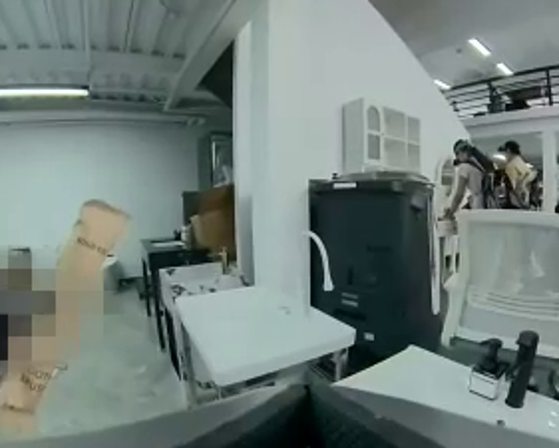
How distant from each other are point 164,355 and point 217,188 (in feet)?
4.741

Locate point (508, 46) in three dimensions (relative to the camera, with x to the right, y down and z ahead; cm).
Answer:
(445.5, -364.2, 455.3)

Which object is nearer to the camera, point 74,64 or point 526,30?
point 74,64

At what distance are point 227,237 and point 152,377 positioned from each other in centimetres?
122.8

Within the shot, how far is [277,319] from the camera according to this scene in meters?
1.073

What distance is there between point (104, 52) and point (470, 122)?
6.185 metres

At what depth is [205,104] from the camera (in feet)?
14.342

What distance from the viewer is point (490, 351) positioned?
551mm

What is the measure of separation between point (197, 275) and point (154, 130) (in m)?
3.457

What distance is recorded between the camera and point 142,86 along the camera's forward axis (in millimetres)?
3795

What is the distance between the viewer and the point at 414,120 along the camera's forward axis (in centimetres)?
305.4

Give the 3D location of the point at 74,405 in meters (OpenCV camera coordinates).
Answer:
(-1.352, 1.139, 1.576)

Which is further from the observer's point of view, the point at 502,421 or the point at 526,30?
the point at 526,30

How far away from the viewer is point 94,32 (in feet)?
7.721

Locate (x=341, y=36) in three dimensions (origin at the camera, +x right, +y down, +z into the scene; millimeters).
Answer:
(577, -1868, 2696)

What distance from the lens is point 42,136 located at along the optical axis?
11.911 feet

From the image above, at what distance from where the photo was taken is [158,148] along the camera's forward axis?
4454mm

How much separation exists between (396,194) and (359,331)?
704mm

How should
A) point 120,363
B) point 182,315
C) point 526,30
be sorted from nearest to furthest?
point 182,315 < point 120,363 < point 526,30

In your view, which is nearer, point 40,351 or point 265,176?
point 40,351

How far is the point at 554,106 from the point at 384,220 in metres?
5.337

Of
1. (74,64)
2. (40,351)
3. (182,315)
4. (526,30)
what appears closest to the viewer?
(40,351)

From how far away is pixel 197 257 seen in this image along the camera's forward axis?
8.177ft
